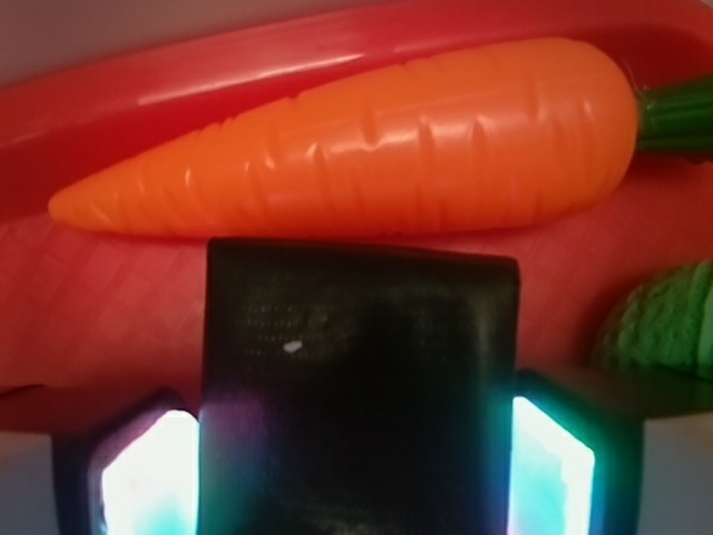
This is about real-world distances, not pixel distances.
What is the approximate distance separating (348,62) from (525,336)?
6.0 cm

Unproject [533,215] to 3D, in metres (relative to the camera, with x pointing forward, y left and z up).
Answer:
(0.062, -0.027, 0.008)

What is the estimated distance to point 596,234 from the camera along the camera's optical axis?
0.084m

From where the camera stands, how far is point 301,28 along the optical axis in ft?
0.211

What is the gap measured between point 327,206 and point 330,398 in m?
0.028

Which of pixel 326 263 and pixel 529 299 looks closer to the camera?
pixel 326 263

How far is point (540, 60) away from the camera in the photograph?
0.057 meters

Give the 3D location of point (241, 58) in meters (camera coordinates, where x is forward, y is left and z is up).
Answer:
(0.062, 0.018, 0.034)

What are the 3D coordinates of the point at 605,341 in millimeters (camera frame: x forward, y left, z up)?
(74, -46, -13)

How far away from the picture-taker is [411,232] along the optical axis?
61 millimetres

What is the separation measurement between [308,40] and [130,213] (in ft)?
0.131

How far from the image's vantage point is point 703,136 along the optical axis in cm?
6.5

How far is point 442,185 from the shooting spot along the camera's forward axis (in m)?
0.058

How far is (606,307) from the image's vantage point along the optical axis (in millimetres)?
83

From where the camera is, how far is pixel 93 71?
2.37 inches

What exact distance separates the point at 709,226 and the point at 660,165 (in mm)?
18

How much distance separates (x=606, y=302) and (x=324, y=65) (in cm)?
7.2

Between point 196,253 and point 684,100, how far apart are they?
0.090 m

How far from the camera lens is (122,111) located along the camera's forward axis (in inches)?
2.38

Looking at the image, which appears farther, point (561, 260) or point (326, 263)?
point (561, 260)
